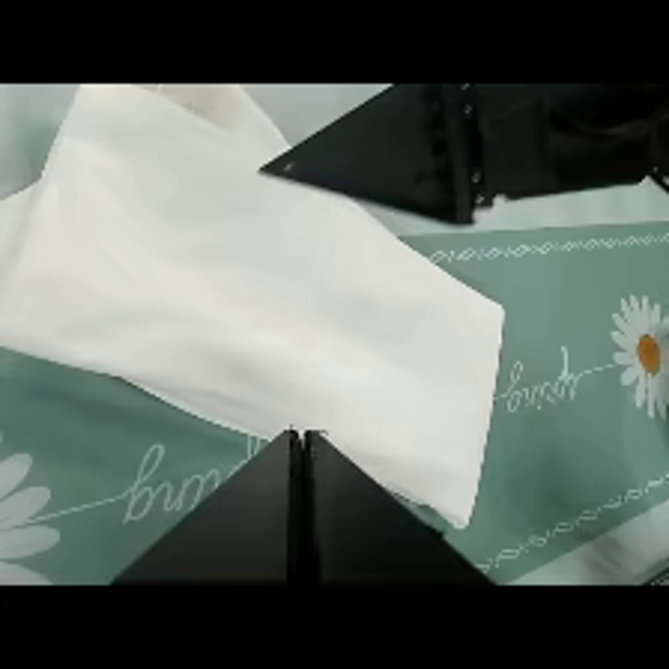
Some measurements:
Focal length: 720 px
Operator: Which of these two is further from the camera: the point at (162, 291), the point at (79, 530)?
(A) the point at (162, 291)
(B) the point at (79, 530)
Robot: A
Operator: distance from camera to the point at (94, 273)?
(A) 387 mm
(B) 3879 mm
(C) 1800 mm
(D) 835 mm
Robot: A
Operator: ok so the point at (377, 428) and the point at (85, 434), which one is further away from the camera in this shot
(A) the point at (377, 428)
(B) the point at (85, 434)
Robot: A
Operator: What distance is there between the point at (79, 530) and the point at (162, 291)?
(A) 137 mm
(B) 293 mm
(C) 624 mm
(D) 64 mm
Robot: A
Operator: Measure how far the point at (377, 428) and the point at (213, 210) are from each other.
(A) 178 mm
(B) 91 mm
Robot: A
Operator: How far does the point at (213, 210) lie from the point of view of this shot?
(A) 441 mm
(B) 726 mm
Robot: A
